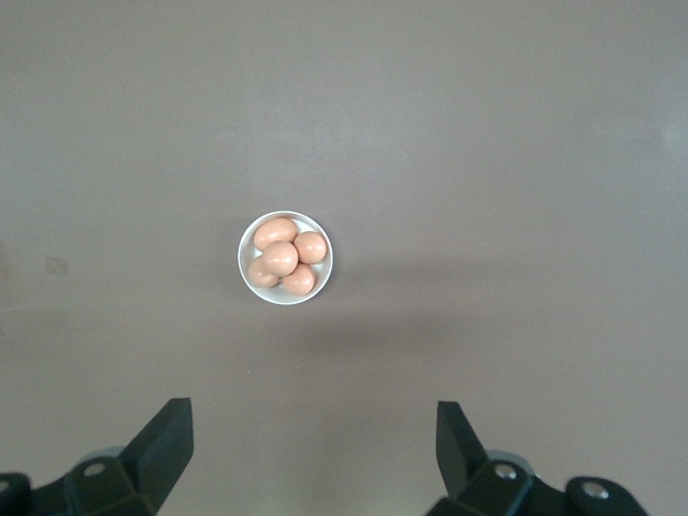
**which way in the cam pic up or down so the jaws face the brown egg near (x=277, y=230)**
Up.

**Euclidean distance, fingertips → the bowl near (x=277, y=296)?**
Approximately 38.0 cm.

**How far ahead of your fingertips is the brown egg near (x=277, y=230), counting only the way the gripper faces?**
Approximately 37.0 cm.

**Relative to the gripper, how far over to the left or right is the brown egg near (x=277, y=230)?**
Left: 7.2 cm.

